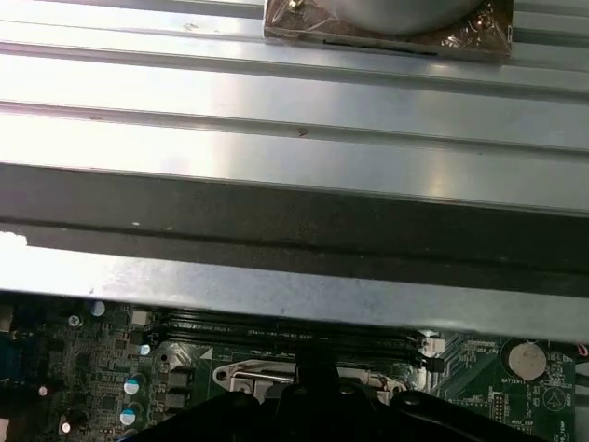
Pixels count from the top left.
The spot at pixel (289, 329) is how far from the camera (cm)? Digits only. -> 19.7
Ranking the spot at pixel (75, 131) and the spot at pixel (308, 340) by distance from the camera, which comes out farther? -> spot at pixel (75, 131)
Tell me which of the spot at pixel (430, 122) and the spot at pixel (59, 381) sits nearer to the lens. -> spot at pixel (59, 381)
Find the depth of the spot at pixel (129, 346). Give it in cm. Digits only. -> 19.6
